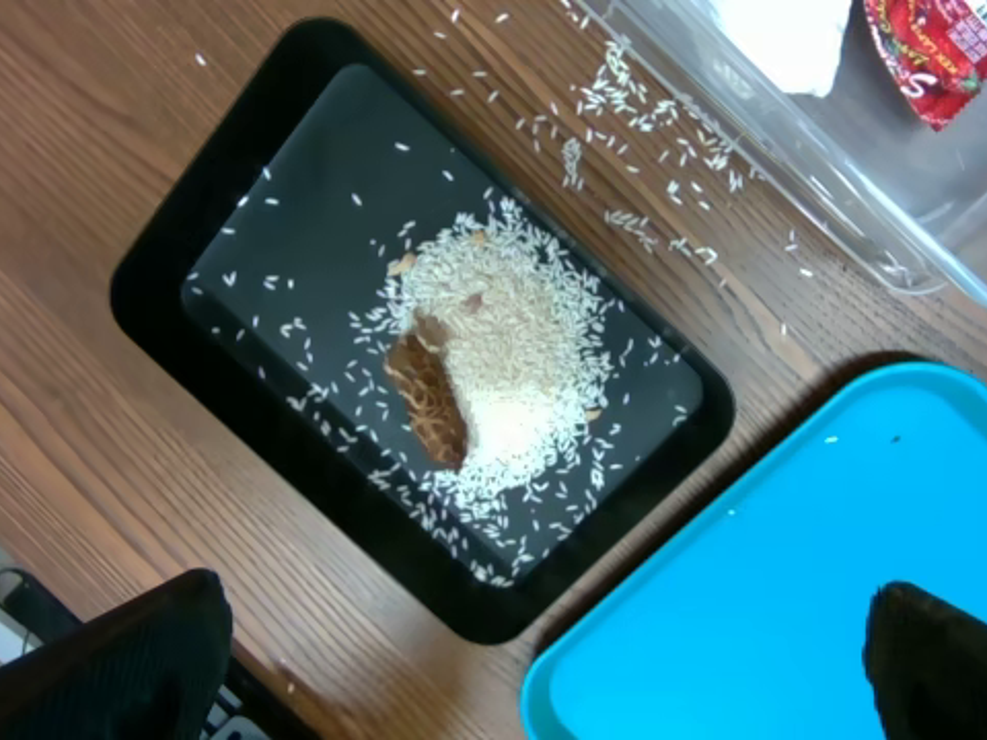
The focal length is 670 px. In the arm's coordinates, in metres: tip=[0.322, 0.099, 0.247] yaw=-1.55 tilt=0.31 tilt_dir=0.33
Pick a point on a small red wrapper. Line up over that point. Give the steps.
Small red wrapper: at (953, 42)
Going straight down, the gripper lands at: (597, 360)
Error right in the picture ≈ 0.147 m
Error up in the picture ≈ 0.142 m
Picture right, in the arm's axes = (cos(yaw), sin(yaw)) = (cos(-1.55), sin(-1.55)) = (0.021, -1.000)
Picture up, in the arm's axes = (-sin(yaw), cos(yaw)) = (1.000, 0.021)
Move = error right × picture right + error up × picture up = 0.147 × (0.021, -1.000) + 0.142 × (1.000, 0.021) = (0.145, -0.144) m
Target = tip + move = (0.322, 0.099) + (0.145, -0.144) = (0.467, -0.045) m
Distance to move = √(0.145² + (-0.144)²) = 0.204 m
Already lined up (within 0.02 m)? 0.204 ≥ 0.02, so no
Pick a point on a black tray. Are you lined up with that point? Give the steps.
Black tray: at (194, 286)
Going straight down, the gripper lands at: (597, 360)
Error right in the picture ≈ -0.217 m
Error up in the picture ≈ 0.036 m
Picture right, in the arm's axes = (cos(yaw), sin(yaw)) = (cos(-1.55), sin(-1.55)) = (0.021, -1.000)
Picture up, in the arm's axes = (-sin(yaw), cos(yaw)) = (1.000, 0.021)
Move = error right × picture right + error up × picture up = -0.217 × (0.021, -1.000) + 0.036 × (1.000, 0.021) = (0.031, 0.218) m
Target = tip + move = (0.322, 0.099) + (0.031, 0.218) = (0.353, 0.317) m
Distance to move = √(0.031² + 0.218²) = 0.220 m
Lined up (within 0.02 m)? 0.220 ≥ 0.02, so no
